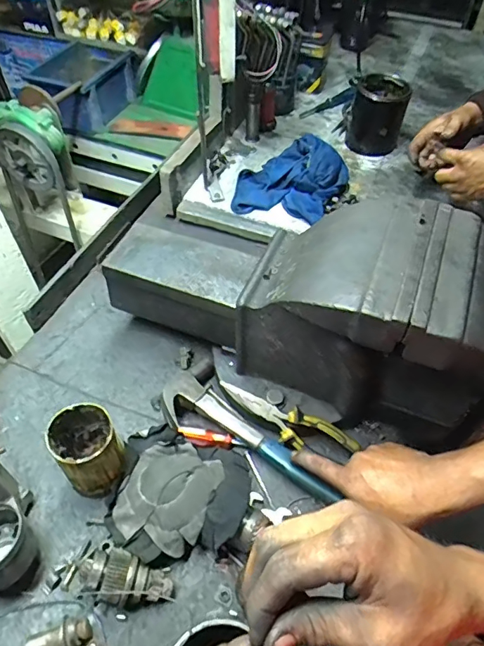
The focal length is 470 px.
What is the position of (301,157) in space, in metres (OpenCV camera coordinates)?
(0.120, -0.333, 0.940)

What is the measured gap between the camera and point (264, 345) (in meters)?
0.61

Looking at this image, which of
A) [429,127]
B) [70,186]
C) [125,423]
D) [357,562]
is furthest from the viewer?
[70,186]

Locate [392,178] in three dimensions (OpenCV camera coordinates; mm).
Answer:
(324, -312, 1008)

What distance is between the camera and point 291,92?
3.654 feet

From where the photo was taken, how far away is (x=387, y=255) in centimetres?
49.7

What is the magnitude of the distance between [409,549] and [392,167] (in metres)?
0.94

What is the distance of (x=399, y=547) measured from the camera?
0.25 metres

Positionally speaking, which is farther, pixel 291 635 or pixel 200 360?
pixel 200 360

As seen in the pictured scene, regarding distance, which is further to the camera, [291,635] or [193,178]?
[193,178]

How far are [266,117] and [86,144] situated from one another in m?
0.53

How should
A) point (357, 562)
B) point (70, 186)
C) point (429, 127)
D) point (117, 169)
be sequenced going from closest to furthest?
point (357, 562) → point (429, 127) → point (70, 186) → point (117, 169)

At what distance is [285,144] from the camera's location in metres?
1.07

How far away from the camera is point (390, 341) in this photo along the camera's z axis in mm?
460

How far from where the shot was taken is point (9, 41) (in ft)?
5.21

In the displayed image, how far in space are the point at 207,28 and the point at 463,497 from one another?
2.329ft

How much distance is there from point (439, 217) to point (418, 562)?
39.5 cm

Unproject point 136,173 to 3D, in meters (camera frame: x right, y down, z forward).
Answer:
(-0.300, -0.423, 1.322)

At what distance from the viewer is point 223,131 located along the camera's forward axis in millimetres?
1032

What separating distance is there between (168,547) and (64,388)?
291 millimetres

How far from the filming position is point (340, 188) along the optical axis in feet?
3.03

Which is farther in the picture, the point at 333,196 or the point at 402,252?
the point at 333,196

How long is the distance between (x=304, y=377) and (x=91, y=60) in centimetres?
128.8
